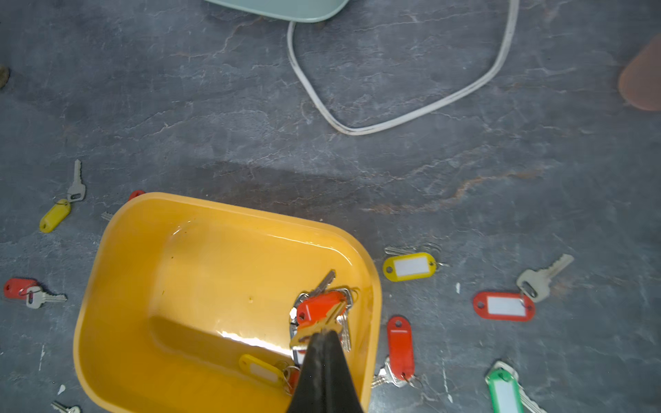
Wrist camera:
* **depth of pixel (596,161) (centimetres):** 22
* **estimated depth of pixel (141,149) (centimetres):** 29
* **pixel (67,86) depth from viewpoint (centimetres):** 32
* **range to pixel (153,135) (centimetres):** 29
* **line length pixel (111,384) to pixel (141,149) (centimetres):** 23
